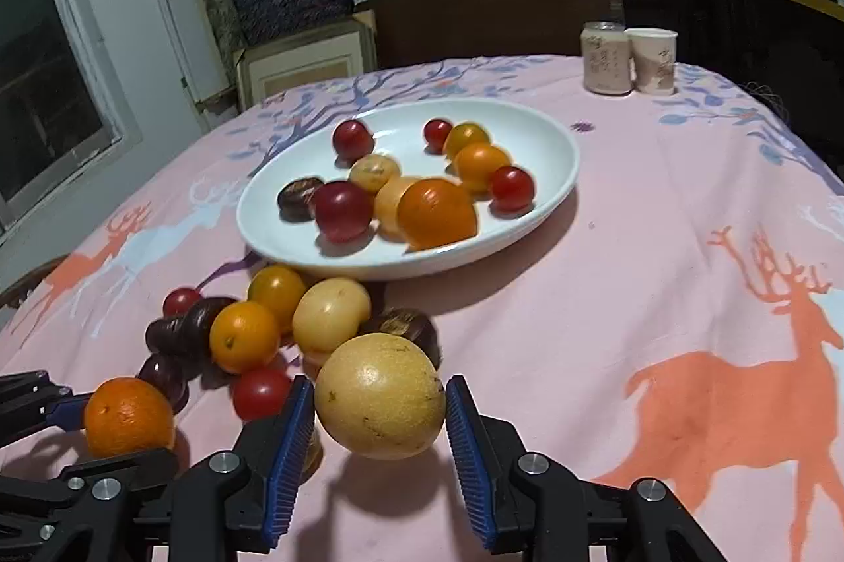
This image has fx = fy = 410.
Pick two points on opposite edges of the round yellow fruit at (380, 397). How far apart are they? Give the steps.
Actual span ≈ 3.9 cm
Edges: (380, 332), (380, 460)
Span in pixels = 460 - 332 = 128 px
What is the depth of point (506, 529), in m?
0.063
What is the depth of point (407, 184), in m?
0.250
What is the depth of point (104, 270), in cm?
35.2
